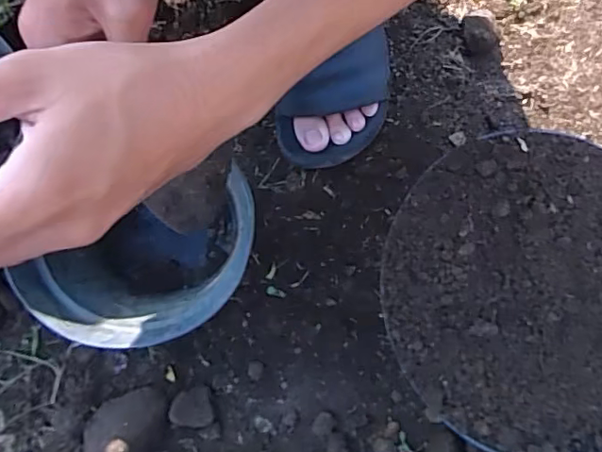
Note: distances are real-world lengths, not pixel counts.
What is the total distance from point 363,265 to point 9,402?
33.0 centimetres

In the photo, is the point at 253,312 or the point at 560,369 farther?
the point at 253,312

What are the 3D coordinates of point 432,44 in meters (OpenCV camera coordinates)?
(0.141, -0.193, 0.554)

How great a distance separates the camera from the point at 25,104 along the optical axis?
0.233 m

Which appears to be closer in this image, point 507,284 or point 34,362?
point 507,284

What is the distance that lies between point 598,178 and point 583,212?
38 millimetres

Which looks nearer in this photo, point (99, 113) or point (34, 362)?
point (99, 113)

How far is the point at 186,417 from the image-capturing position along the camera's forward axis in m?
0.523

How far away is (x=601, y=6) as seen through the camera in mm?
525

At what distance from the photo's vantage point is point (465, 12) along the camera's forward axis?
0.552 m

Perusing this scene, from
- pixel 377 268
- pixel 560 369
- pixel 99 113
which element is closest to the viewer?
pixel 99 113

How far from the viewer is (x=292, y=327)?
0.535 metres

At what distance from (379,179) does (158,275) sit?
0.232m

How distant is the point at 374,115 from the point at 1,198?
0.372 metres

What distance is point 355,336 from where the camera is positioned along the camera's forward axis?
524 millimetres

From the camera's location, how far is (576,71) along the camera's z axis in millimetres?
520

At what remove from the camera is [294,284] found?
0.541m

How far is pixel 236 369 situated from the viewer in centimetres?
54.1

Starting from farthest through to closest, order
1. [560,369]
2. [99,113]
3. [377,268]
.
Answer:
[377,268]
[560,369]
[99,113]

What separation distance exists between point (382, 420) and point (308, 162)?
0.253 metres

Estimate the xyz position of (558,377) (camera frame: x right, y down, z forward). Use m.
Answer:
(0.158, 0.093, 0.322)

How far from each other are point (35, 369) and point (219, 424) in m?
0.170

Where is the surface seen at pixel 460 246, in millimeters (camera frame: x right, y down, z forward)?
(105, 13, 345)
